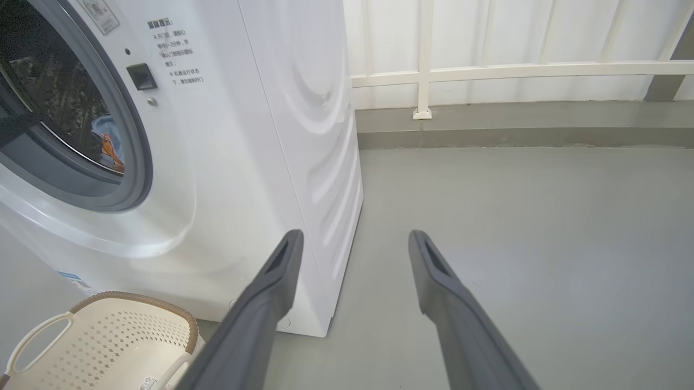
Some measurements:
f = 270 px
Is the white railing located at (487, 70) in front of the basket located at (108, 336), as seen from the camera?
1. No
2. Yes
1
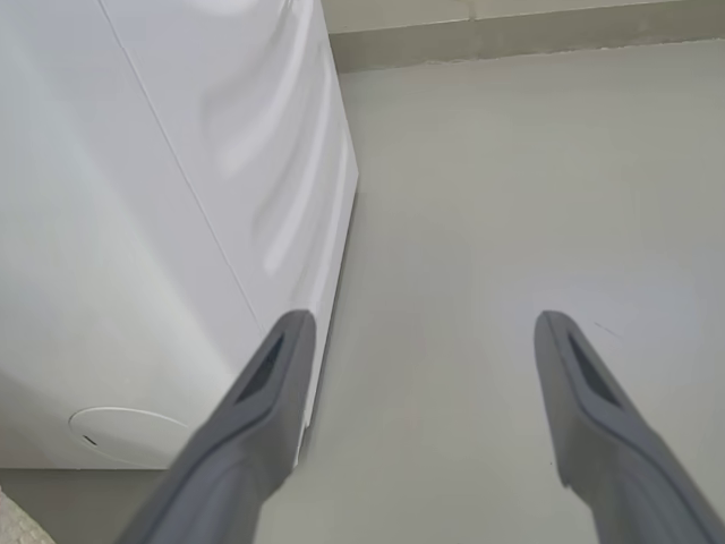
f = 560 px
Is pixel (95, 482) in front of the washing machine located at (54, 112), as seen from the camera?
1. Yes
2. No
2
